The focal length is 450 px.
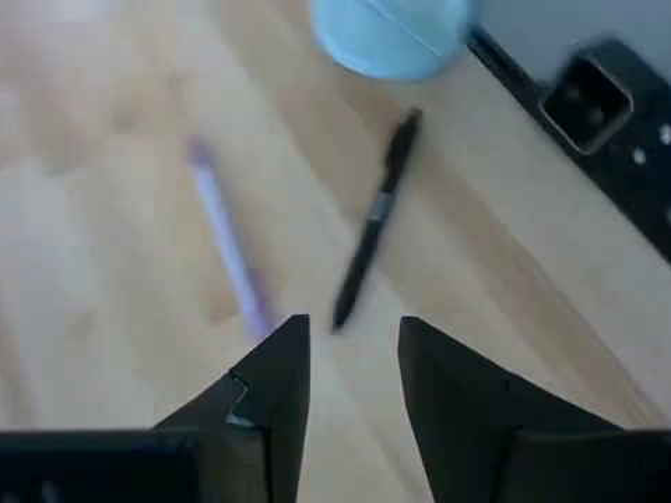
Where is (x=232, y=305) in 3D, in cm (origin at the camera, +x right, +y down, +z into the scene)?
(-5.4, 2.8, 23.3)

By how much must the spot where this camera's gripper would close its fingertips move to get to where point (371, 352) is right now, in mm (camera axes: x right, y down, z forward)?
(13, 31, 120)

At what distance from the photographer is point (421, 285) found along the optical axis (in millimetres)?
247

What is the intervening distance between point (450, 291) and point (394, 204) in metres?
0.06

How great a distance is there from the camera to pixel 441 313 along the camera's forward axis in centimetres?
24.1

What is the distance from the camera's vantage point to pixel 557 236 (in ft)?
0.87

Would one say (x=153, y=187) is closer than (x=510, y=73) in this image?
Yes

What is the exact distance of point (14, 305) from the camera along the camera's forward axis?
223 mm

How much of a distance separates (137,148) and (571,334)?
10.51 inches

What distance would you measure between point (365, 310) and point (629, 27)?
9.99 inches

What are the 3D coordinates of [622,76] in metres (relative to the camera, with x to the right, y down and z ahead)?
(0.162, -0.099, 0.262)

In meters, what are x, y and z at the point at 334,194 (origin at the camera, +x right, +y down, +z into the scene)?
(-0.001, -0.033, 0.266)

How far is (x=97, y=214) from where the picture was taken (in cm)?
24.8

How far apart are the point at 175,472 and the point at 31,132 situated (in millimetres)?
304

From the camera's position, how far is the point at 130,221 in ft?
0.81

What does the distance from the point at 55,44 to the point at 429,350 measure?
0.34m

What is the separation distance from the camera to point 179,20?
315 millimetres

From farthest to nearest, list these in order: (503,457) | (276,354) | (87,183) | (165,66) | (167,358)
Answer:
(165,66)
(87,183)
(167,358)
(276,354)
(503,457)

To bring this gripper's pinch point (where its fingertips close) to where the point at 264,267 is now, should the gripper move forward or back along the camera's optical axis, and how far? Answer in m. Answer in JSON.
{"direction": "forward", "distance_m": 0.134}

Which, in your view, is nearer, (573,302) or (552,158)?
(573,302)

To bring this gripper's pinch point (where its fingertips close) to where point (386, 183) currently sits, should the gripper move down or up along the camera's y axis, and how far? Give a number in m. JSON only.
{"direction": "up", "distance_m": 0.060}

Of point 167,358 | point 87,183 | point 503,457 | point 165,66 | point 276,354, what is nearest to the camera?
point 503,457

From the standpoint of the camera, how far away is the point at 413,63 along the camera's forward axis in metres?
0.31

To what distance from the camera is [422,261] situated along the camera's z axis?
25.3cm

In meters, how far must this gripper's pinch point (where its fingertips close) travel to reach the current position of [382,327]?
0.13

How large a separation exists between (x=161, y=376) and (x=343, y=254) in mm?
112

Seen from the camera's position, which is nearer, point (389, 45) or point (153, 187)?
point (153, 187)
